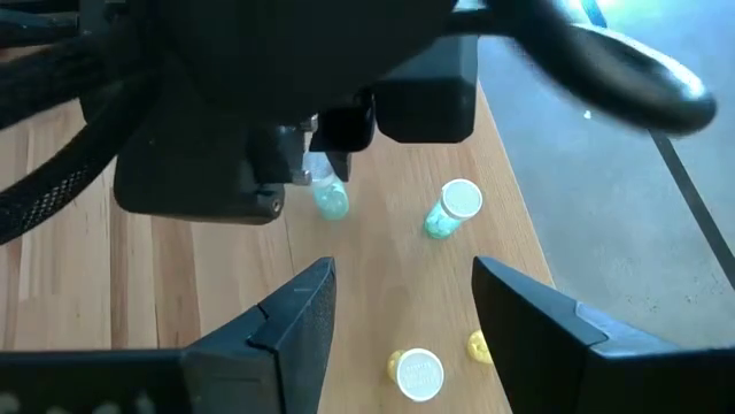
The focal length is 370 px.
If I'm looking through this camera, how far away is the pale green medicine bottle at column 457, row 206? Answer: 23.9 centimetres
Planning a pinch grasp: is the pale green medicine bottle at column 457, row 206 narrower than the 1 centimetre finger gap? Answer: nope
